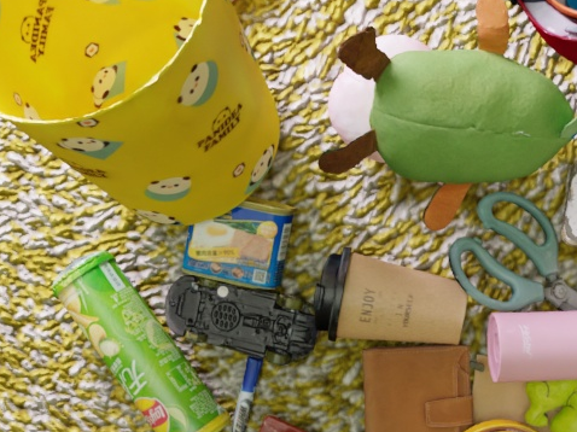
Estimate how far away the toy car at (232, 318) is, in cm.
110.7
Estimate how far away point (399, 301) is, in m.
1.020
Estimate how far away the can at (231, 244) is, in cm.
109.5
